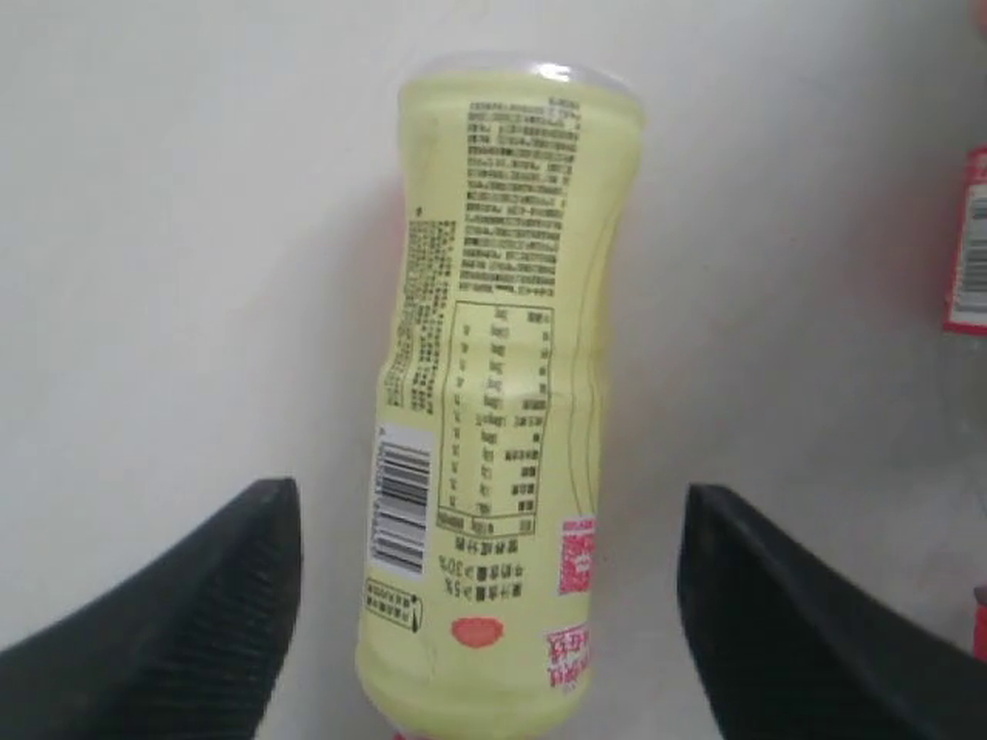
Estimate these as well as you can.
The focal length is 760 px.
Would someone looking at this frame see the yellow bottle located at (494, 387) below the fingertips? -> No.
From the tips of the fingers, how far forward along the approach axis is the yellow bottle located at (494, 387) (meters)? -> Roughly 0.060 m.
